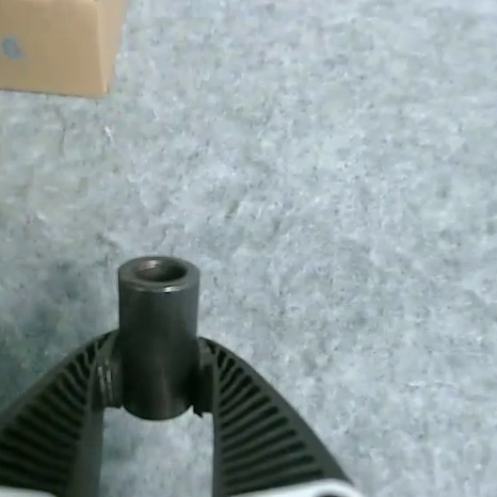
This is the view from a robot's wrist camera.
estimated depth of the black cylindrical sleeve at (157, 319)	4.2 inches
the black cylindrical sleeve at (157, 319) - width	0.7 inches
the black cylindrical sleeve at (157, 319) real-world length	1.6 inches
